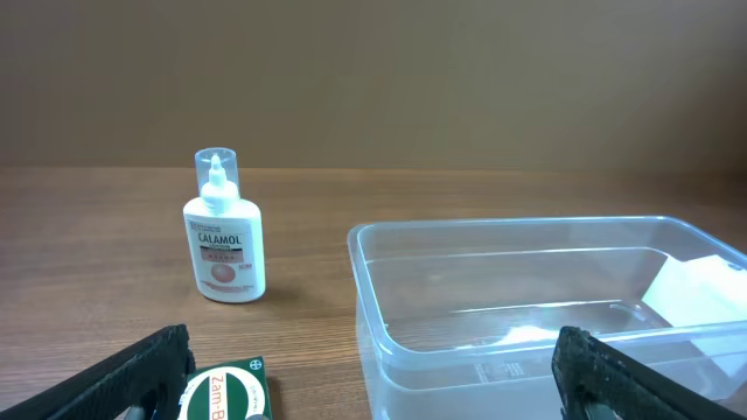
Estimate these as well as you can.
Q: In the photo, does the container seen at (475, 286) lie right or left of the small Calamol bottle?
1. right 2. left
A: 1
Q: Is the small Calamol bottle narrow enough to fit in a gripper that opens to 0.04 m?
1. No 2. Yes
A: 1
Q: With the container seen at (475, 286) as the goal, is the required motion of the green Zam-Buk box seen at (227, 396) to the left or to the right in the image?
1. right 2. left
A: 1
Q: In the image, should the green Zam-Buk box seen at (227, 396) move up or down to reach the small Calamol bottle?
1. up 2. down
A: 1
